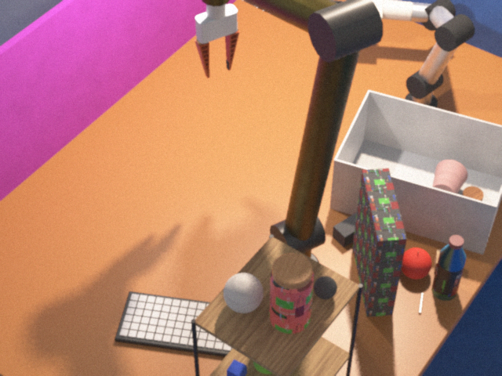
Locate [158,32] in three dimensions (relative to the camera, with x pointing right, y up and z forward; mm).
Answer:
(-253, 424, 2662)

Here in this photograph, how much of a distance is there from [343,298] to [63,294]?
2.627 ft

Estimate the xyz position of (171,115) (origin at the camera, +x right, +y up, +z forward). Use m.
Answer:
(-0.212, 0.193, 2.608)

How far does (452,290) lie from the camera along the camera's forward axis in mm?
2173

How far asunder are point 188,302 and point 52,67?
661mm

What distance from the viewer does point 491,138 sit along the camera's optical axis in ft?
7.783

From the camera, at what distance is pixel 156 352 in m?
2.109

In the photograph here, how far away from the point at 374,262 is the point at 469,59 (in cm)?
96.5

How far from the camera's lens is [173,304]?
2.174 meters

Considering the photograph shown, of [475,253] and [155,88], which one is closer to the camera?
[475,253]

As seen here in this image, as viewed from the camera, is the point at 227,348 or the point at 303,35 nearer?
the point at 227,348

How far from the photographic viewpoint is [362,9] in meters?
1.575

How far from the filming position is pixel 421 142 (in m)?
2.473

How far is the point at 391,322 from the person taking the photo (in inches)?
85.13

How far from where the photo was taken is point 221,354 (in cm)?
209.4

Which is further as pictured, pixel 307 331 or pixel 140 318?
pixel 140 318

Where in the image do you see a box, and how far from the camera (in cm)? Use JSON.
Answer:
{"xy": [378, 242], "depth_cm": 197.6}

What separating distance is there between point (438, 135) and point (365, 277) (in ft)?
1.591
